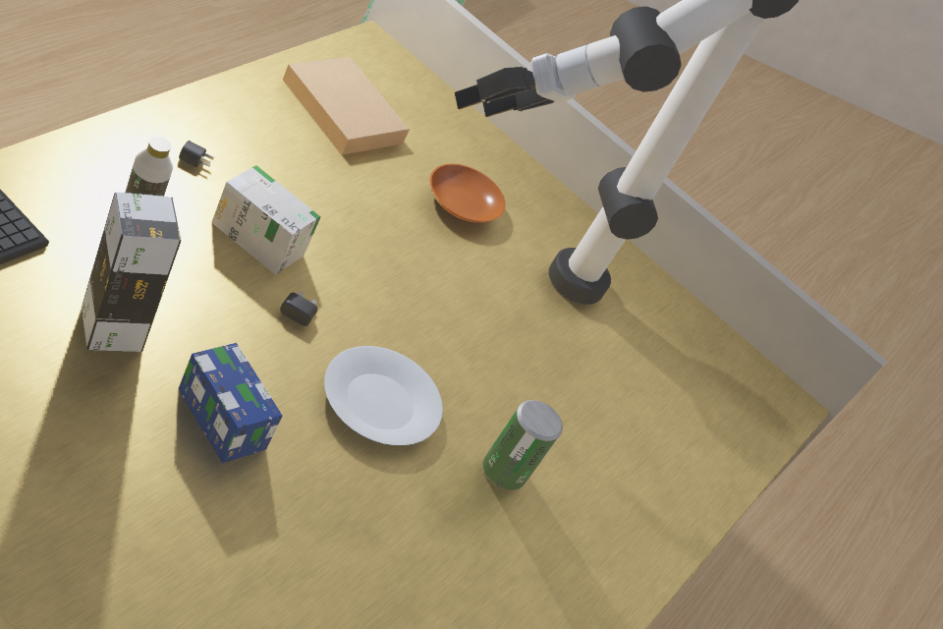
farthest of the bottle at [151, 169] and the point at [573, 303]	point at [573, 303]
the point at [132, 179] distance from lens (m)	1.8
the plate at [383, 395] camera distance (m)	1.8
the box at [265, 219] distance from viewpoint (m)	1.8
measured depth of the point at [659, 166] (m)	1.9
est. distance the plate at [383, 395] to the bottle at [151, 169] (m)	0.4
